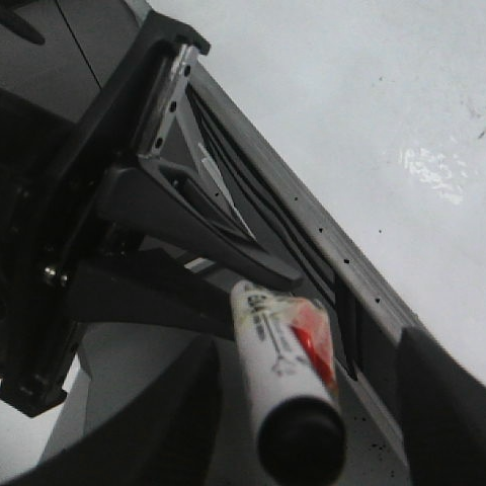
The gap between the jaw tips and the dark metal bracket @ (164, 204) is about 0.081 m.
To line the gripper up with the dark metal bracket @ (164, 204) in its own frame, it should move 0.048 m left and 0.022 m up.
